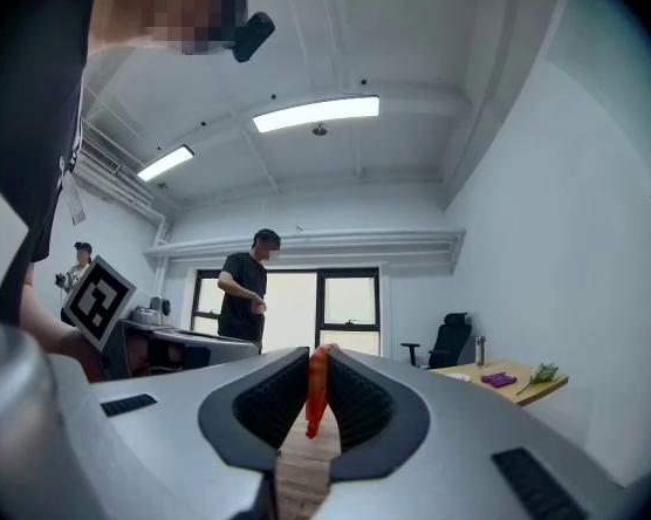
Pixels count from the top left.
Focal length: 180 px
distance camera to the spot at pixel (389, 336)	214.5 cm
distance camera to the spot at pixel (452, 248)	219.6 cm
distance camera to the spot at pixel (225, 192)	314.7 cm
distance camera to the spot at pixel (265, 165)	245.7 cm
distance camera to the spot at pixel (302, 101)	164.7 cm
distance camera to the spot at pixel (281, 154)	243.3 cm
